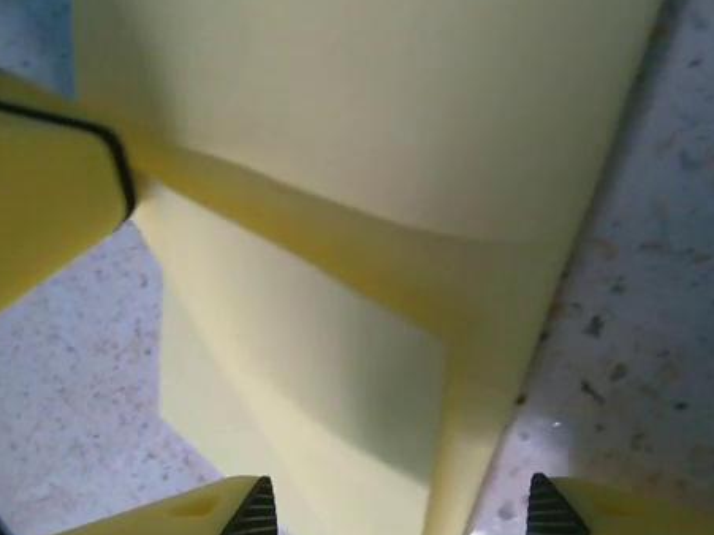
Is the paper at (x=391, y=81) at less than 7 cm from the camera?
No.
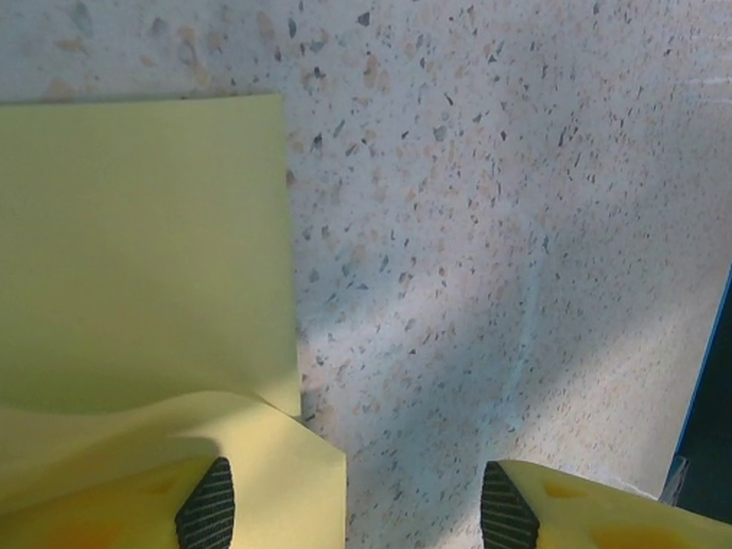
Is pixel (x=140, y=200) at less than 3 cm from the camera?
No.
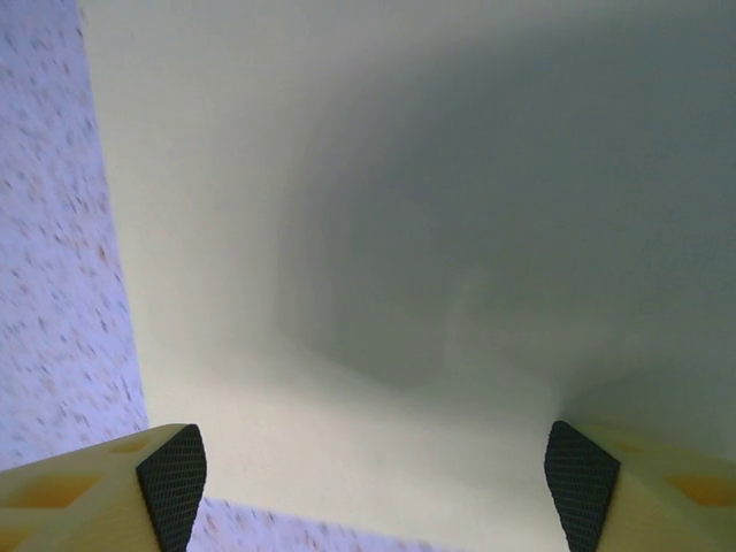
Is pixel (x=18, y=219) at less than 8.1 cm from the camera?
No.
